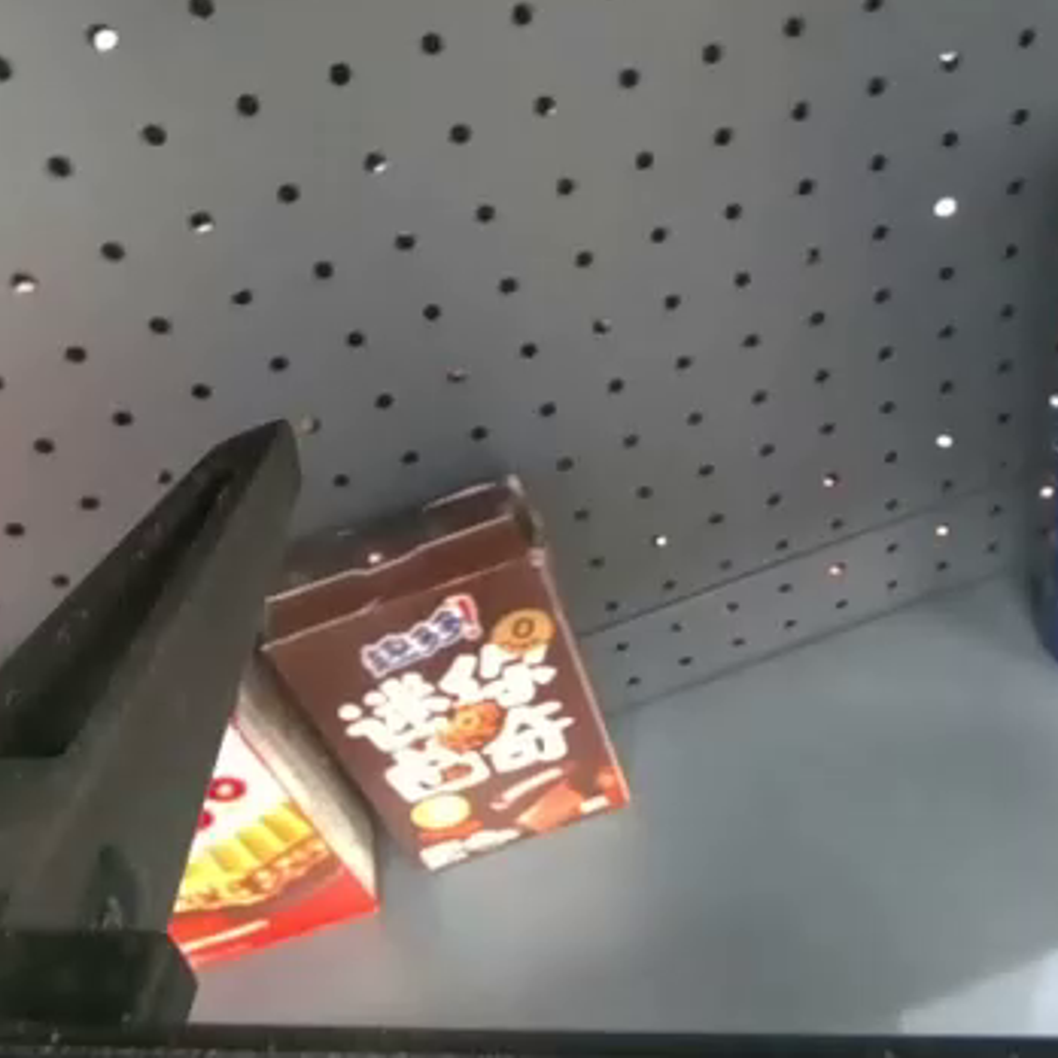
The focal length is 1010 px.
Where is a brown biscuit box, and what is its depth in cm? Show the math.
Position in the image: (445, 709)
Edges: (313, 727), (569, 639)
Apparent size = √((569 − 313)² + (727 − 639)²) = 271 px
Physical size ≈ 9.2 cm
Depth = focal length × physical size / apparent size = 1010 × 9.2 / 271 = 34.3 cm
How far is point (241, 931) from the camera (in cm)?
38.7
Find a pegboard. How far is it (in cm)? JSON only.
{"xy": [636, 238], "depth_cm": 31.3}
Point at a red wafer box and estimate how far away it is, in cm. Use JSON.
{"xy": [256, 846], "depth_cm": 35.4}
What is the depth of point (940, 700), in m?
0.419
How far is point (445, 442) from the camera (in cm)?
34.0
